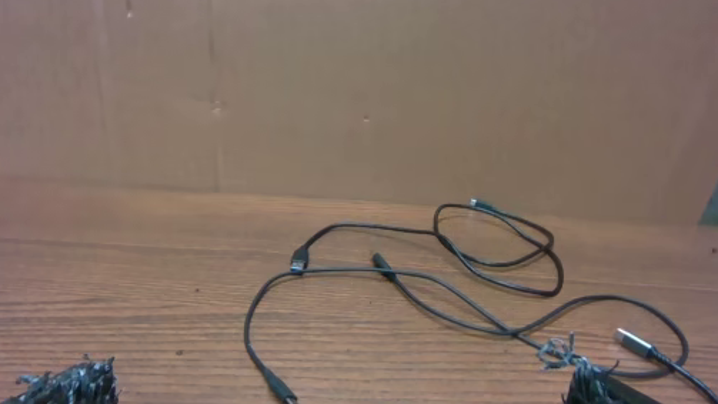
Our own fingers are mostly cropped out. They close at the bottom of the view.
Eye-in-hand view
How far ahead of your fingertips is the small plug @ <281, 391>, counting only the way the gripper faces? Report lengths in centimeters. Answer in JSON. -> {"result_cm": 16.6}
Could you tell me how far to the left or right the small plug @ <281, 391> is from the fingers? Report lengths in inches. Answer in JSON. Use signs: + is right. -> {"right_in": -1.7}
